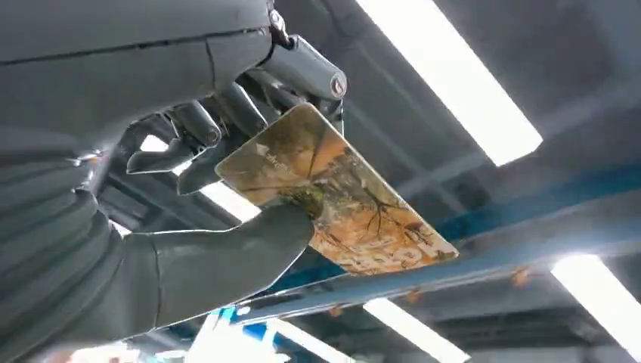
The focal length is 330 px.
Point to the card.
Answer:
(332, 200)

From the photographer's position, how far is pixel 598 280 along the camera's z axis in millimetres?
1930

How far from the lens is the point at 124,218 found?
3.704 meters

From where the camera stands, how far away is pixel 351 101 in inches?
78.99

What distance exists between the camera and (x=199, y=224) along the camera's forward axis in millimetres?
3441
